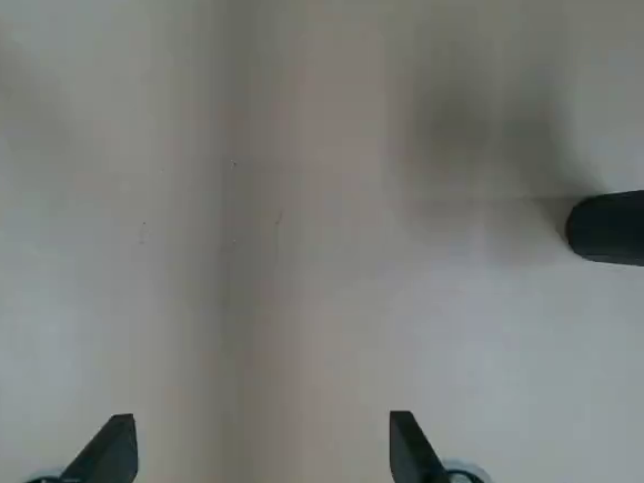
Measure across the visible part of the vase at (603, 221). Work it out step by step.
Actual size ≈ 8.7 cm
Edges: (603, 194), (603, 262)
Size in the image = 262 − 194 = 68 px
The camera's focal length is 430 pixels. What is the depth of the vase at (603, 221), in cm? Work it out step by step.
Distance from the camera = focal length × actual size ÷ size in the image = 430 × 8.7 ÷ 68 = 55.0 cm
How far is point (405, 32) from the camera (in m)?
0.59
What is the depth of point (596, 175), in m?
0.60
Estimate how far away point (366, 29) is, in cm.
58.9
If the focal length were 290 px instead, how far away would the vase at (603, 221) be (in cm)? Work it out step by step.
Distance from the camera = focal length × actual size ÷ size in the image = 290 × 8.7 ÷ 68 = 37.1 cm
